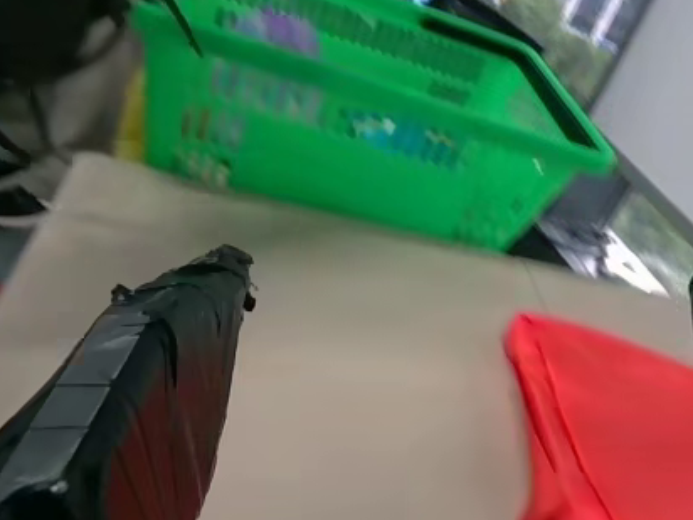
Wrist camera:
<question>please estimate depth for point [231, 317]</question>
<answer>Roughly 9.5 cm.</answer>
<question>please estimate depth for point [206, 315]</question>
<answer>Roughly 8.4 cm.</answer>
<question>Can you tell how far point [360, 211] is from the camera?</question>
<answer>Roughly 56.2 cm.</answer>
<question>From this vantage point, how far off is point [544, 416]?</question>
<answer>Roughly 38.6 cm.</answer>
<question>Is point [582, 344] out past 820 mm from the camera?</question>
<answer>No.</answer>
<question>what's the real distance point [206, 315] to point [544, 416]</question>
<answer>Roughly 34.1 cm.</answer>
